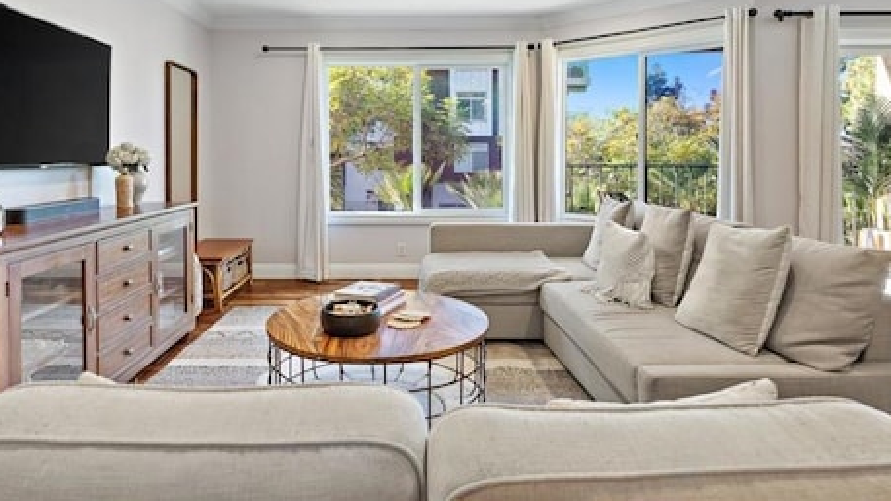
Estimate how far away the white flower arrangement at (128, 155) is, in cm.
334.6
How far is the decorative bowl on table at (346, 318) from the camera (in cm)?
230.1
